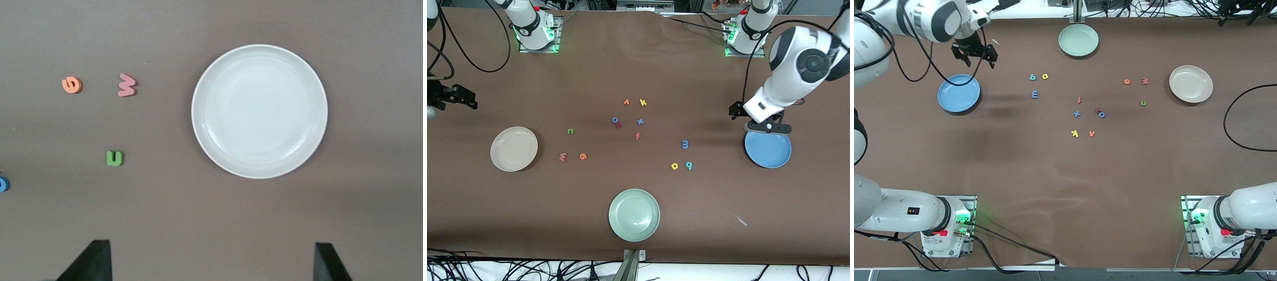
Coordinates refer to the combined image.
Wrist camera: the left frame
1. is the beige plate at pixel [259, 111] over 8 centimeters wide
yes
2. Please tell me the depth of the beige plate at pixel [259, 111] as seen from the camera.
about 52.3 centimeters
